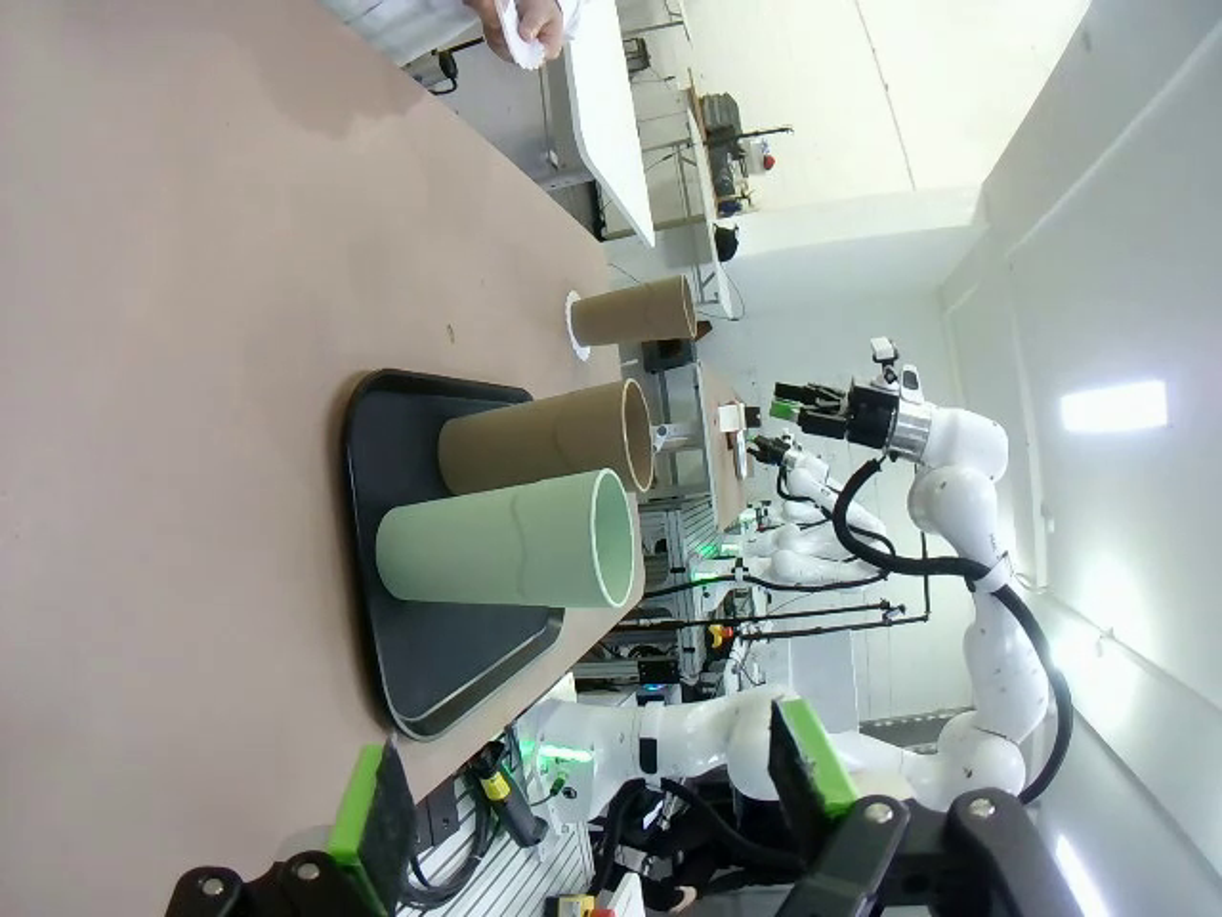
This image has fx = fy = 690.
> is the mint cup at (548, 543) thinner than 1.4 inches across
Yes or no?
no
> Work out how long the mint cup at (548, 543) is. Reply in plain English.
7 inches.
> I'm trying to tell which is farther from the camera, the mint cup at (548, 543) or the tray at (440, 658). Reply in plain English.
The tray is further away.
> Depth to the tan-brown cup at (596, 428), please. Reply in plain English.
About 19 inches from the camera.
